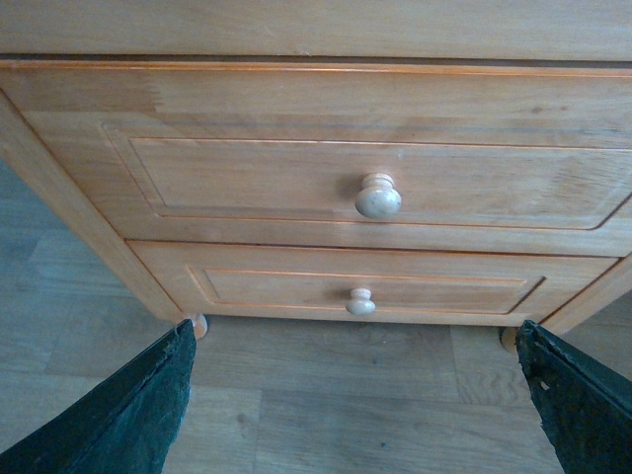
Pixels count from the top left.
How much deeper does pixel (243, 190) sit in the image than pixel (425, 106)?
approx. 5.7cm
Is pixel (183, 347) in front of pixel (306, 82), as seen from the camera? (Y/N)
Y
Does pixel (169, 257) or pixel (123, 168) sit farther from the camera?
pixel (169, 257)
